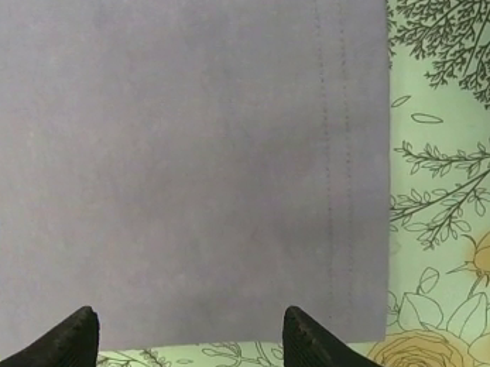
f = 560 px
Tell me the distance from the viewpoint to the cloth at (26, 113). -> The cloth has a depth from the camera of 7.6 in.
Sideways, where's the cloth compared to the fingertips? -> For the fingers to line up with the cloth, the hand should shift 2.3 in to the left.
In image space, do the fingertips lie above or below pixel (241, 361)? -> The fingertips appear above pixel (241, 361) in the camera image.
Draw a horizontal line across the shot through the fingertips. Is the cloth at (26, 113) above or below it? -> In the shot, the cloth at (26, 113) is above the fingertips.
